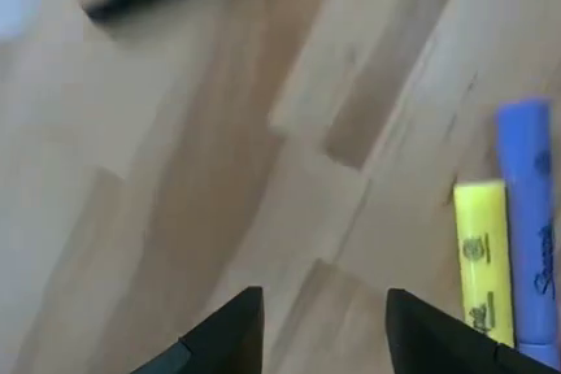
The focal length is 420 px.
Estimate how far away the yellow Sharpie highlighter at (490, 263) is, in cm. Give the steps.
Physical size ≈ 1.8 cm
Opposite edges: (459, 265), (508, 263)
Size in pixels = √((508 - 459)² + (265 - 263)²) = 49 px
Depth = focal length · physical size / size in pixels = 420 · 1.8 / 49 = 15.4 cm
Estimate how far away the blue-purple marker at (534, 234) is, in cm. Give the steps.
Physical size ≈ 1.5 cm
Opposite edges: (510, 235), (552, 234)
Size in pixels = √((552 - 510)² + (235 - 234)²) = 42 px
Depth = focal length · physical size / size in pixels = 420 · 1.5 / 42 = 15.0 cm
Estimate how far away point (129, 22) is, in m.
0.173
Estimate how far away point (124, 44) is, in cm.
17.4
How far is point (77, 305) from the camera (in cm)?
18.7
